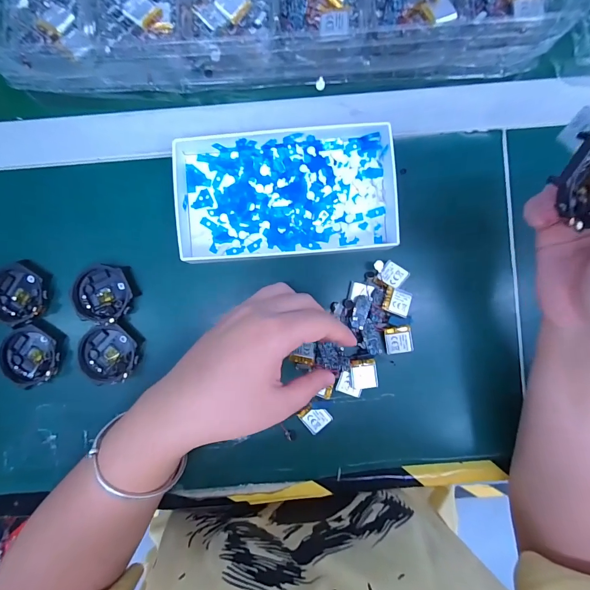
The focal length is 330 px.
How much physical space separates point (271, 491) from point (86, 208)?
53.3 centimetres

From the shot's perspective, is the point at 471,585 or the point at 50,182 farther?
the point at 50,182

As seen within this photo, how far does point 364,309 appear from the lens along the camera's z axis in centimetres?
27.9

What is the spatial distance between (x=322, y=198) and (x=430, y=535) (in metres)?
0.265

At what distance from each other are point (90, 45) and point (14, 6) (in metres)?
0.064

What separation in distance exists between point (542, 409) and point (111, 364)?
0.339 metres

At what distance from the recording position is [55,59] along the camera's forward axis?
0.248 meters

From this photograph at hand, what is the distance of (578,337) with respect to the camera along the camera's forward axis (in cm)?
21.3

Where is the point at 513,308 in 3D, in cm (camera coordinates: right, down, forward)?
(18.8, 1.1, 29.5)

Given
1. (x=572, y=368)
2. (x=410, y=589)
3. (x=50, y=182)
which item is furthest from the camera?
(x=50, y=182)

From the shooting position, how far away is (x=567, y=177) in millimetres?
180

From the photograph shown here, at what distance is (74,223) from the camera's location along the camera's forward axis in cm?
54.9

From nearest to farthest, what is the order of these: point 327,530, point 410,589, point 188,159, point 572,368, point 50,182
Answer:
point 410,589, point 572,368, point 327,530, point 188,159, point 50,182

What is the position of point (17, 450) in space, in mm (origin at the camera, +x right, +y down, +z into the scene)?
(-247, 137, 287)

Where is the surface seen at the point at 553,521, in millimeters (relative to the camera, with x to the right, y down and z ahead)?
(180, 158, 238)

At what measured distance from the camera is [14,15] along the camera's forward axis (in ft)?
0.815

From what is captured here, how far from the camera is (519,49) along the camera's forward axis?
27.1 centimetres

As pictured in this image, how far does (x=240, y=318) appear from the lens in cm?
20.6

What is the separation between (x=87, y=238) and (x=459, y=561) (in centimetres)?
63.6

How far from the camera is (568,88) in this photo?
0.949 feet

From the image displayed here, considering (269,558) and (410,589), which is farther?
(269,558)

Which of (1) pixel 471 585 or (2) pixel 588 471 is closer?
(1) pixel 471 585

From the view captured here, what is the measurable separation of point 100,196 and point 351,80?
0.474 meters
